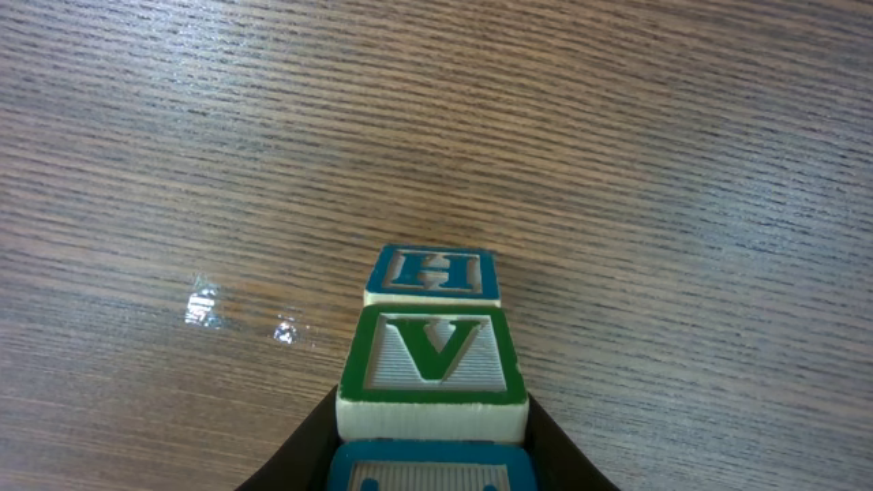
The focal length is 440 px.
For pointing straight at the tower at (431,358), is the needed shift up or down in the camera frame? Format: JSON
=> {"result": "up"}
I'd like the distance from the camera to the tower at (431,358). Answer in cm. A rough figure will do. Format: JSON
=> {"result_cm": 8}
